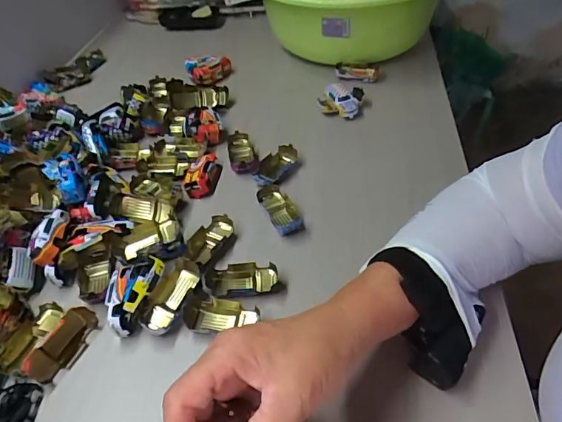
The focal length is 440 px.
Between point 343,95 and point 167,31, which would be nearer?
point 343,95

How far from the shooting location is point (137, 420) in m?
0.33

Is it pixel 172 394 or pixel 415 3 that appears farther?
pixel 415 3

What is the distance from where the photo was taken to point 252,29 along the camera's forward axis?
0.98 meters

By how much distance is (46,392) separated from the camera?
0.35 meters

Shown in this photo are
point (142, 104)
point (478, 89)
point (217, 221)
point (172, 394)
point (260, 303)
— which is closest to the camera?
point (172, 394)

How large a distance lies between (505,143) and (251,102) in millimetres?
1843

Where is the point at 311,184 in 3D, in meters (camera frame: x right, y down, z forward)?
(0.044, -0.037, 0.628)

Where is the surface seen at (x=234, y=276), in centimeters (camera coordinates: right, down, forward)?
(-4.4, 6.2, 41.4)

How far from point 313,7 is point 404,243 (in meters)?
0.45

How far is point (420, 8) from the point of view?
0.66 meters

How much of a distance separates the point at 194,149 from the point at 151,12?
1.715 feet

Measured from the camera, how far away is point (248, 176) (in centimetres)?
51.8

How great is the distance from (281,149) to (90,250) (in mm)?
242

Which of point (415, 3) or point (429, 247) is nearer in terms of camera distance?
point (429, 247)

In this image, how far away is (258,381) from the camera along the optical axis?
0.800ft

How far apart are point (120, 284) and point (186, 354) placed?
0.286 feet

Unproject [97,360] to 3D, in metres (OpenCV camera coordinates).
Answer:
(-0.153, 0.125, 0.368)

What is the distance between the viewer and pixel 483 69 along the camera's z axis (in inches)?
42.23

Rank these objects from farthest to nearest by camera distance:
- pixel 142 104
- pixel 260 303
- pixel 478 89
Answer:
pixel 478 89 > pixel 142 104 > pixel 260 303

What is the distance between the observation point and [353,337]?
267 mm

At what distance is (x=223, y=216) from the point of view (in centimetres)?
45.5

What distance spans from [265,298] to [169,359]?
94mm
